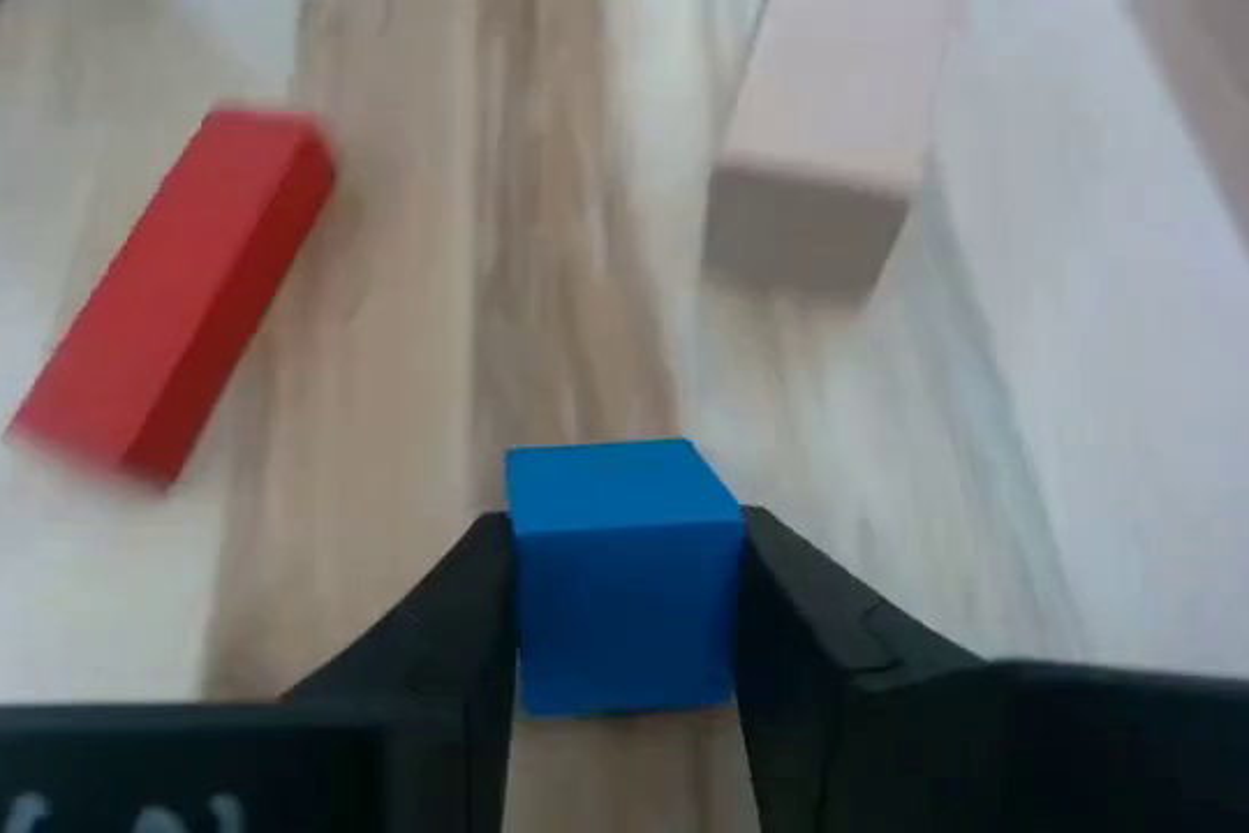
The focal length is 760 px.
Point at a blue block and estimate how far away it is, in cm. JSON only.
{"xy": [625, 512], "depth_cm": 8.7}
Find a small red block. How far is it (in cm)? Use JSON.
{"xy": [116, 406], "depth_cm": 11.3}
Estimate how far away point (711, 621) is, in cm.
8.3
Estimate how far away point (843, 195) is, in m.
0.101
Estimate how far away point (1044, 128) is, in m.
0.123
